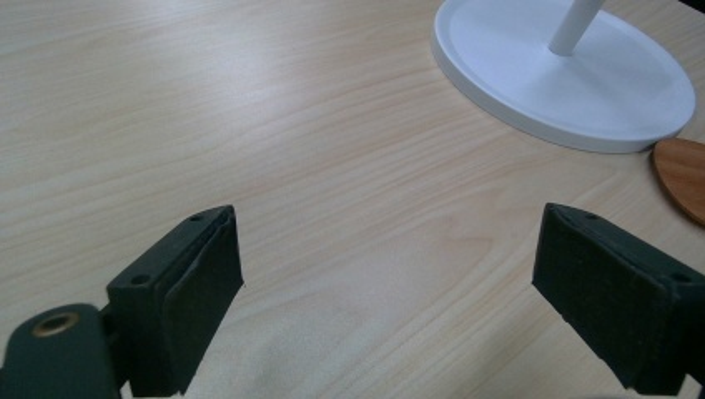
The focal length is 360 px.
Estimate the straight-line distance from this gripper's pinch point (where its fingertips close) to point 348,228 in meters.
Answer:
0.071

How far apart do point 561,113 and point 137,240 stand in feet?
0.862

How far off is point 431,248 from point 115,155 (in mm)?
174

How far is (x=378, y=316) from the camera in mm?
158

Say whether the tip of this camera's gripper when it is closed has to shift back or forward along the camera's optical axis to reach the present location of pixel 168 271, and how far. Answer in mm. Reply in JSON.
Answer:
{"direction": "back", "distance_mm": 47}

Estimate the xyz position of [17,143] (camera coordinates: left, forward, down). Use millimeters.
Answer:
(176, 189, -29)

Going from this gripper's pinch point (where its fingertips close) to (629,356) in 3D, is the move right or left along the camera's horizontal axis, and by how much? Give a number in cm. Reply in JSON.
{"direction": "right", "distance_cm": 4.2}

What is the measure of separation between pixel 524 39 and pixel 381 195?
0.667 feet

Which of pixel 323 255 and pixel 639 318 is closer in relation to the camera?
pixel 639 318

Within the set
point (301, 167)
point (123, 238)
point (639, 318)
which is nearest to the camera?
point (639, 318)

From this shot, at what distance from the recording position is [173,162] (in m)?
0.194

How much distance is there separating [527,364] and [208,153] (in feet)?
0.616

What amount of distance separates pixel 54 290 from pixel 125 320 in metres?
0.123

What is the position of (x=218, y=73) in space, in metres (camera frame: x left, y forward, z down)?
(0.088, 0.239, -0.083)

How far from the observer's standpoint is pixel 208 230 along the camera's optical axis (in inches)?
3.20

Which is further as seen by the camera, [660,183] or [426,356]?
[660,183]

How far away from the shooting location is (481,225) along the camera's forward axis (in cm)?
19.2

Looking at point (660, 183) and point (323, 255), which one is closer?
point (323, 255)

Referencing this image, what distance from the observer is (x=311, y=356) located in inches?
5.71

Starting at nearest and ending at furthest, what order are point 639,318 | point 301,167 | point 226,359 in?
point 639,318
point 226,359
point 301,167

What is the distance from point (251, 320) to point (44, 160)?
0.463ft

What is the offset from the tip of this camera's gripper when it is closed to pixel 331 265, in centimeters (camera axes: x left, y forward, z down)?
(2.0, 5.6, 2.4)

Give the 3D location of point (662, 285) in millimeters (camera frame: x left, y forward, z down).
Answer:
(-54, 61, 15)

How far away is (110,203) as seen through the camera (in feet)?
0.574

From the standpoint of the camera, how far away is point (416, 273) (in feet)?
0.563

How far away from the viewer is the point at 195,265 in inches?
2.85

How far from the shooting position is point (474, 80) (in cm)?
24.9
